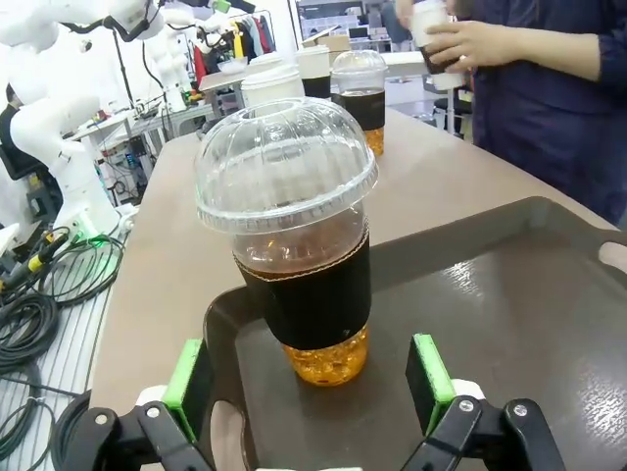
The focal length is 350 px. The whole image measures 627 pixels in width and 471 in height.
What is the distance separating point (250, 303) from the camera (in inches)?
11.86

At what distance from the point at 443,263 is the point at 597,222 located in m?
0.229

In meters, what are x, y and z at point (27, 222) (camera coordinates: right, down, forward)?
(-2.935, -0.234, 2.790)

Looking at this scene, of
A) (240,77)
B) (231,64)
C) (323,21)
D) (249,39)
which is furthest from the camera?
(323,21)

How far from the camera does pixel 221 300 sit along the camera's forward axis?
0.961 ft

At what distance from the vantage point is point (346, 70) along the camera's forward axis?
0.499 m

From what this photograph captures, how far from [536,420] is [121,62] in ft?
9.488

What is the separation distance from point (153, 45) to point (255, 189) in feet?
8.335

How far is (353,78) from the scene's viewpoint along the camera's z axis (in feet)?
1.637

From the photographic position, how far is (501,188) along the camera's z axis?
17.14 inches

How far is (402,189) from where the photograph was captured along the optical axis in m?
0.468

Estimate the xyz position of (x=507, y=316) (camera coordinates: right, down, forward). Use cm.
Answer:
(15.9, 5.8, 25.8)

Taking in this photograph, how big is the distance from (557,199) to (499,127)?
228 millimetres

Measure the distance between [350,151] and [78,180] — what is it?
82.3cm

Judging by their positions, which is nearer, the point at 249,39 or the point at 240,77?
the point at 240,77

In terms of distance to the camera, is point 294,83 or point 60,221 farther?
point 60,221

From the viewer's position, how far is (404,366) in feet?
0.789

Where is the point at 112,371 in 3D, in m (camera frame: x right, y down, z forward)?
(-0.182, 0.114, 0.270)

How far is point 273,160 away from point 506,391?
0.690 ft

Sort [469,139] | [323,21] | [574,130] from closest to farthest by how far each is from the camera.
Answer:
[574,130]
[469,139]
[323,21]

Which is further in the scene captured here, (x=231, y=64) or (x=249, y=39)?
(x=249, y=39)

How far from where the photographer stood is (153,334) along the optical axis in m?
0.306

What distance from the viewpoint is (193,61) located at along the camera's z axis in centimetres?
374.0
